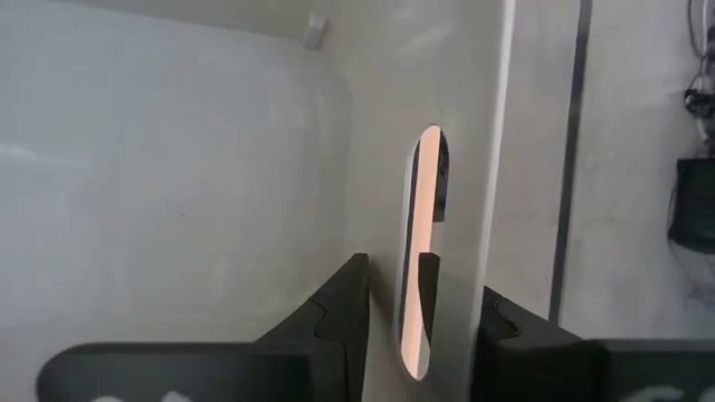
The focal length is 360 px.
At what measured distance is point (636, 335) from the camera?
1.84m

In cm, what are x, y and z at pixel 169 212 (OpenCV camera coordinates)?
(-7.6, 0.4, 14.5)

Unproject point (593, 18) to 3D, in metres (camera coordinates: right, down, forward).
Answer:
(1.047, -0.819, 1.594)

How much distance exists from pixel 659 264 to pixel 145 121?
2474mm

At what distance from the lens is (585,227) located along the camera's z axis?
5.370 feet

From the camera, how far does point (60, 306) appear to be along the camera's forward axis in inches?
5.14

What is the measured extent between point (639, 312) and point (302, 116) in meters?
2.32

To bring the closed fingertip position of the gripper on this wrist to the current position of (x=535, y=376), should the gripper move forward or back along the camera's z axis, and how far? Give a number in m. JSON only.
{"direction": "back", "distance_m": 0.061}

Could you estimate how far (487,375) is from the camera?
62 millimetres

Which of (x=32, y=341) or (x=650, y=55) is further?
(x=650, y=55)

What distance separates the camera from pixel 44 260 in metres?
0.13

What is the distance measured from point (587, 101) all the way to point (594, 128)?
0.445 feet

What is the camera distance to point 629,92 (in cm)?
173.3

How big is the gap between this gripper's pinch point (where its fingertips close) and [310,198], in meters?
0.07

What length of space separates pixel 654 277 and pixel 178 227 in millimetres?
2421

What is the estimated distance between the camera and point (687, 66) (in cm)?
193.7

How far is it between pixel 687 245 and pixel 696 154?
1.715 feet

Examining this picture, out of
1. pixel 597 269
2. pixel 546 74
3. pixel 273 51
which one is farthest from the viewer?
pixel 597 269

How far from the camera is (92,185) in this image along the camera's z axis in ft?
0.44

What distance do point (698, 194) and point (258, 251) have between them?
99.06 inches

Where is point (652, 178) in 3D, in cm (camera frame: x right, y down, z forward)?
(151.8, -12.7, 184.8)

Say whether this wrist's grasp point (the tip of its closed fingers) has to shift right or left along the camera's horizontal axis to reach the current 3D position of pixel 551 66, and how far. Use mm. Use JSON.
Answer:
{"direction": "right", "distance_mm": 791}

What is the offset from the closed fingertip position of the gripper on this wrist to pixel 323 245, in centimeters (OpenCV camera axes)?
(-2.6, 0.1, 5.5)

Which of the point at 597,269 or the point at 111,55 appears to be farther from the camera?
the point at 597,269

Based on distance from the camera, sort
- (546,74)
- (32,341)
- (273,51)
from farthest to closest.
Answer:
(546,74), (273,51), (32,341)

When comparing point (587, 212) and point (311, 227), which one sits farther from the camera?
point (587, 212)

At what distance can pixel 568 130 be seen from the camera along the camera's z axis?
1.56 m
